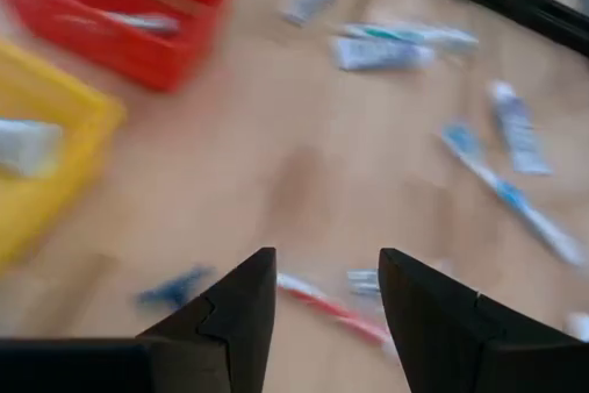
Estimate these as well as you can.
Query: Exercise: find the lateral displacement from the fingertips to the white toothpaste tube at 451,40.
Result: right 0.164 m
Query: What depth does the camera see the white toothpaste tube at 451,40 at?
Result: 0.422 m
Query: How much should the hand move up or down, in its own frame, to line up with the white toothpaste tube at 451,40?
Result: up 0.083 m
